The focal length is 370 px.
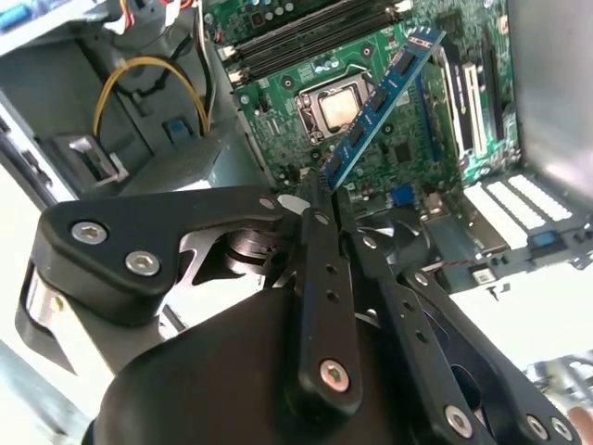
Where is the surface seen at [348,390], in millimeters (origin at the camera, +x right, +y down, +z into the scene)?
(9, 30, 64)

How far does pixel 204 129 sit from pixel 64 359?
0.935ft

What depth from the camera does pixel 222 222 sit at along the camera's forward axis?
100 millimetres

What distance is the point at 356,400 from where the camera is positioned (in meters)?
0.063

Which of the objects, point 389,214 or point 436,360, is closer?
point 436,360

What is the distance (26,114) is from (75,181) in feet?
0.152

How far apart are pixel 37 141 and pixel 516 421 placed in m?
0.259

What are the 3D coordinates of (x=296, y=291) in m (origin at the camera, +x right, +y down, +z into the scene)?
(0.000, 0.017, 0.089)

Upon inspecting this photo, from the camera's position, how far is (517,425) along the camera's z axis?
0.254 ft

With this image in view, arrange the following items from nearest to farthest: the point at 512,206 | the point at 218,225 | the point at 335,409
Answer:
the point at 335,409, the point at 218,225, the point at 512,206

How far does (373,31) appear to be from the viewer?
1.020 feet

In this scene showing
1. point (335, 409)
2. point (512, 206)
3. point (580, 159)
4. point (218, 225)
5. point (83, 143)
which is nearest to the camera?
point (335, 409)

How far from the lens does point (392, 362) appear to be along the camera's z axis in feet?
0.268

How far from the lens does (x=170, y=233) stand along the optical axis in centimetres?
8.6

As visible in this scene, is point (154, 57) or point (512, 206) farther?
point (512, 206)

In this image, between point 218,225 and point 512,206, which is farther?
point 512,206

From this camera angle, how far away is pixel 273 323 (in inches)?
3.17

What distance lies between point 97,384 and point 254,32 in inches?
12.14

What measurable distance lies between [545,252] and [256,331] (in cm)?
26.9

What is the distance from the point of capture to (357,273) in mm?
112

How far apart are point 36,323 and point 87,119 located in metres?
0.252

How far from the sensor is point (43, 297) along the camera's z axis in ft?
0.249

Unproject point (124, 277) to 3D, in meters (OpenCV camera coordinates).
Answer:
(-0.033, 0.011, 0.070)
